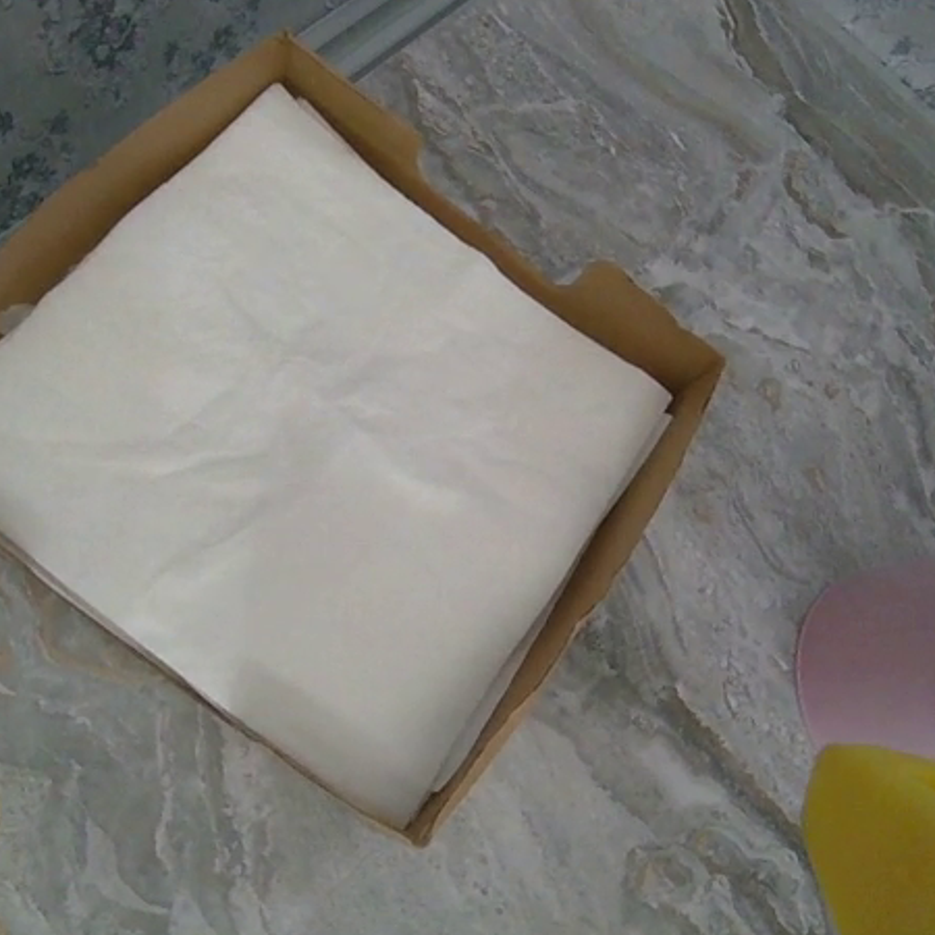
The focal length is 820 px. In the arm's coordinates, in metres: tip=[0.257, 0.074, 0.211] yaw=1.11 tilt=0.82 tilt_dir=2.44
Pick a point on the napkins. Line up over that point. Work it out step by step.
Napkins: at (273, 424)
Where the gripper would land: (253, 781)
Offset right in the picture: about -0.003 m
Offset up in the picture: about 0.114 m
Picture right, in the arm's axes = (cos(yaw), sin(yaw)) = (cos(1.11), sin(1.11)) = (0.445, 0.896)
Picture up, in the arm's axes = (-sin(yaw), cos(yaw)) = (-0.896, 0.445)
Move = offset right * picture right + offset up * picture up = -0.003 * (0.445, 0.896) + 0.114 * (-0.896, 0.445) = (-0.103, 0.048) m
Target = tip + move = (0.257, 0.074) + (-0.103, 0.048) = (0.154, 0.122) m
Length of the move = sqrt((-0.103)^2 + 0.048^2) = 0.114 m
Already lined up (within 0.02 m)? 0.114 >= 0.02, so no
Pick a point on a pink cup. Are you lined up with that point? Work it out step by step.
Pink cup: at (915, 663)
Where the gripper would land: (253, 781)
Offset right in the picture: about 0.216 m
Offset up in the picture: about 0.037 m
Picture right, in the arm's axes = (cos(yaw), sin(yaw)) = (cos(1.11), sin(1.11)) = (0.445, 0.896)
Picture up, in the arm's axes = (-sin(yaw), cos(yaw)) = (-0.896, 0.445)
Move = offset right * picture right + offset up * picture up = 0.216 * (0.445, 0.896) + 0.037 * (-0.896, 0.445) = (0.063, 0.210) m
Target = tip + move = (0.257, 0.074) + (0.063, 0.210) = (0.320, 0.284) m
Length of the move = sqrt(0.063^2 + 0.210^2) = 0.219 m
Lined up (within 0.02 m)? 0.219 >= 0.02, so no
